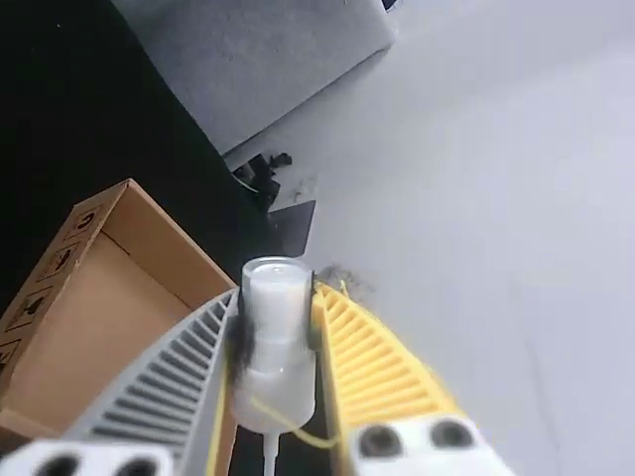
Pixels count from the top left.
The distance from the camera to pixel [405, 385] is 9.3 centimeters.
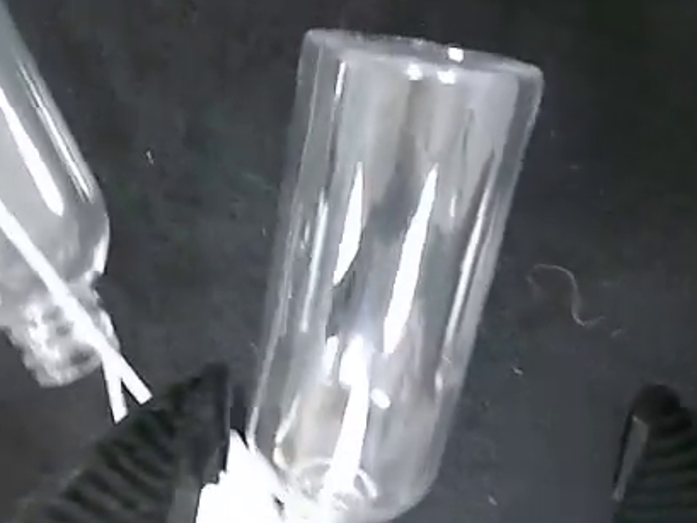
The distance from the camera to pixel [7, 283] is 15.5 centimeters.
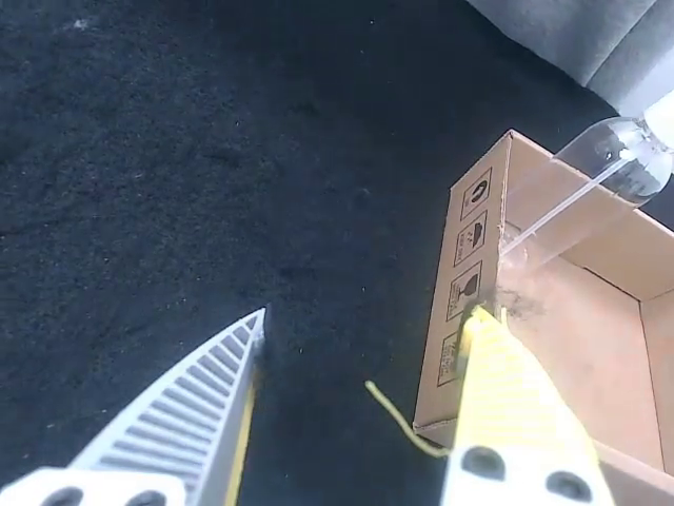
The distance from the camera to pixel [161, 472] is 8.0 centimeters.
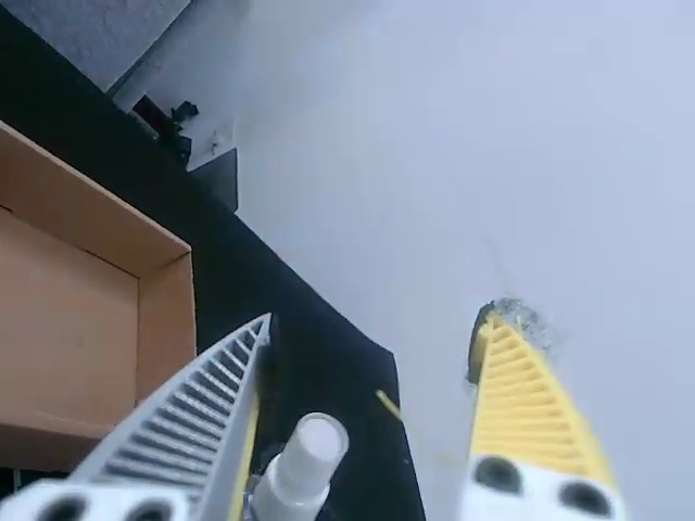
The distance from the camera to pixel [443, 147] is 101.6 centimeters.
